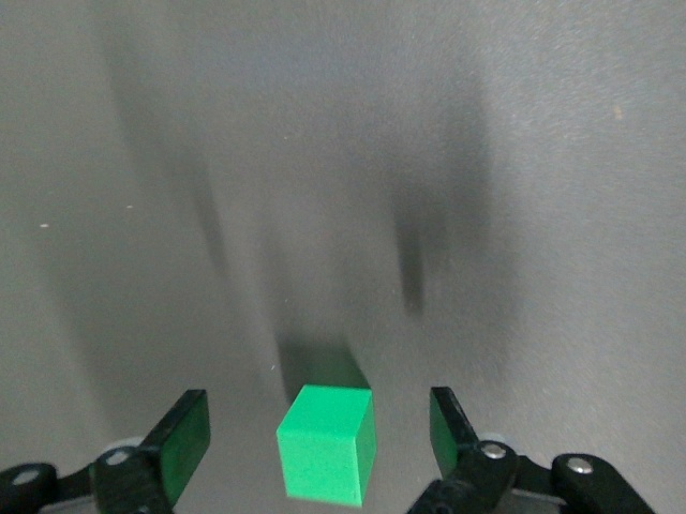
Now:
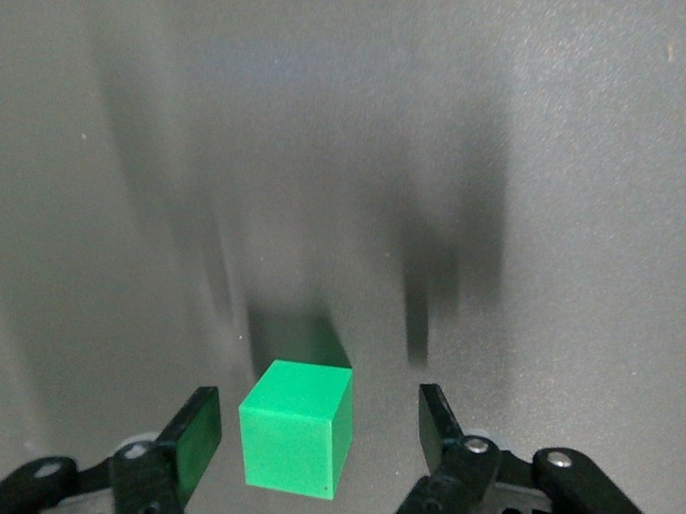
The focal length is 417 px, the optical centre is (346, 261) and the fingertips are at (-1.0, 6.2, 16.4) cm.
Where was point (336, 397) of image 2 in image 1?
[358, 416]
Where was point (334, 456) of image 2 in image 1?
[360, 468]
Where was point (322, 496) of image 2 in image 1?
[352, 503]
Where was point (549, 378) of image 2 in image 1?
[549, 384]
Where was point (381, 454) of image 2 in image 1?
[402, 463]
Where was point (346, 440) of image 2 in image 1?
[370, 454]
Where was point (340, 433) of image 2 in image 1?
[364, 448]
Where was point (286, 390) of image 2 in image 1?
[315, 412]
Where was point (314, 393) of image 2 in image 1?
[339, 414]
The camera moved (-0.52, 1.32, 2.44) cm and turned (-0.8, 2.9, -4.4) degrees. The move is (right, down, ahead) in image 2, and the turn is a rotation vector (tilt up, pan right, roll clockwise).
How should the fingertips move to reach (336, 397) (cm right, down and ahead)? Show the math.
Match in image 1: (358, 416)
Lens distortion: small
Without the rotation = (358, 416) rotated by (0.8, -2.9, 4.4) degrees = (325, 409)
Parallax in y = 409 - 397 = 12 px
Pixels from centre = 409 - 261 = 148 px
Depth = (focal length * move down - pixels from centre * move ahead) / parallax = (417 * 1.32 - 148 * 2.44) / 12 = (550.44 - 361.12) / 12 = 189.32 / 12 = 15.8 cm
Right of the camera = (x - centre x) * depth / focal length = (336 - 346) * 15.8 / 417 = -0.4 cm
Down from the camera = (y - centre y) * depth / focal length = (397 - 261) * 15.8 / 417 = 5.2 cm
Offset = (right, down, depth) - fingertips = (-0.4, 5.2, 15.8) - (-1.0, 6.2, 16.4) = (0.6, -1.0, -0.6) cm
Would the fingertips close on that exact spot? maybe
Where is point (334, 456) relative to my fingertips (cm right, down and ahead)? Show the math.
Match in image 1: (360, 468)
Lens distortion: small
Without the rotation = (360, 468) rotated by (0.8, -2.9, 4.4) degrees = (323, 461)
Parallax in x = 323 - 334 = -11 px
Pixels from centre = 323 - 346 = -23 px
Depth = (focal length * move right - pixels from centre * move ahead) / parallax = (417 * (-0.52) - (-23) * 2.44) / (-11) = (-216.84 - (-56.12)) / (-11) = -160.72 / (-11) = 14.6 cm
Right of the camera = (x - centre x) * depth / focal length = (334 - 346) * 14.6 / 417 = -0.4 cm
Down from the camera = (y - centre y) * depth / focal length = (456 - 261) * 14.6 / 417 = 6.8 cm
Offset = (right, down, depth) - fingertips = (-0.4, 6.8, 14.6) - (-1.0, 6.2, 16.4) = (0.6, 0.6, -1.8) cm
Would the fingertips close on that exact spot? yes
